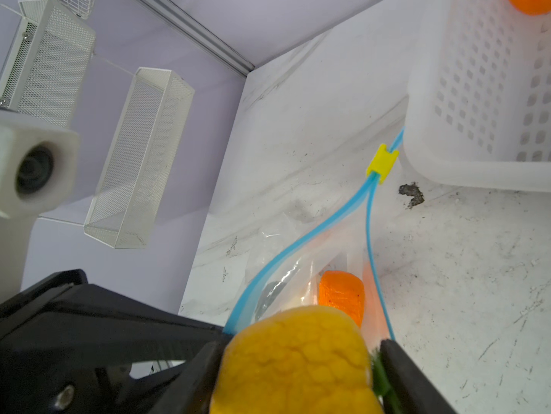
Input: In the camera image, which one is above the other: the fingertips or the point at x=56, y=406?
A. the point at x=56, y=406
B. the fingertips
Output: B
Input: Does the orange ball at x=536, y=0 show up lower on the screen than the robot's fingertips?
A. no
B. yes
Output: A
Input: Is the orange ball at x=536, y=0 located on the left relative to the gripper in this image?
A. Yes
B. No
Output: B
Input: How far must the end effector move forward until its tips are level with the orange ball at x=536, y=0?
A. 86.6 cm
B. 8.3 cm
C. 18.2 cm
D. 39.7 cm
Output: C
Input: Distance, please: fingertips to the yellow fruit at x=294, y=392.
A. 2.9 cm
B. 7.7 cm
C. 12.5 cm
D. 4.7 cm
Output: A
